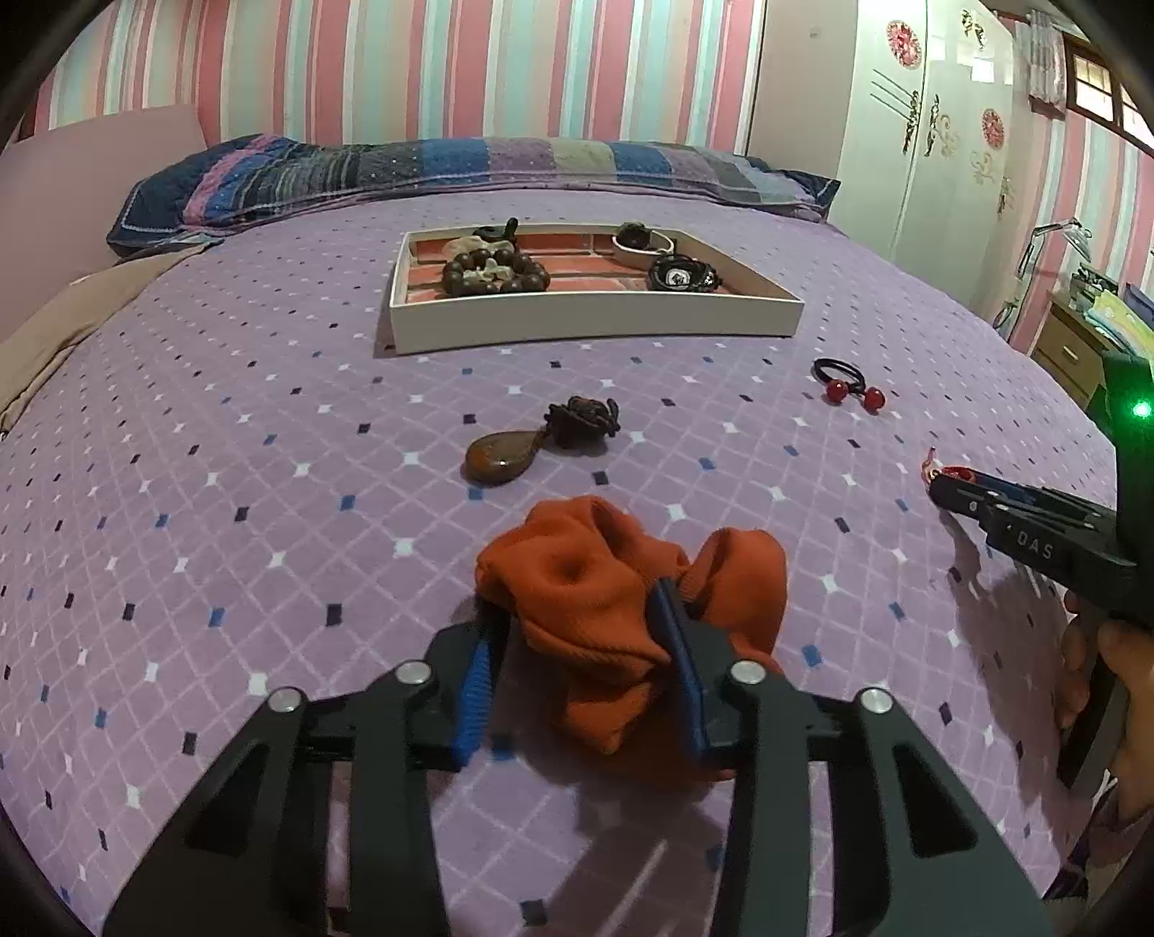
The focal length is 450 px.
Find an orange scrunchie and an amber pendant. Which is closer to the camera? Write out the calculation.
Orange scrunchie: at (578, 571), depth ~ 9.9 cm
Amber pendant: at (498, 457), depth ~ 18.3 cm
Depths: 9.9 < 18.3
Answer: orange scrunchie
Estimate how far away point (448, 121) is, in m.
1.21
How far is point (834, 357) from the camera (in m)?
0.33
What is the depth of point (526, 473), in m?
0.19
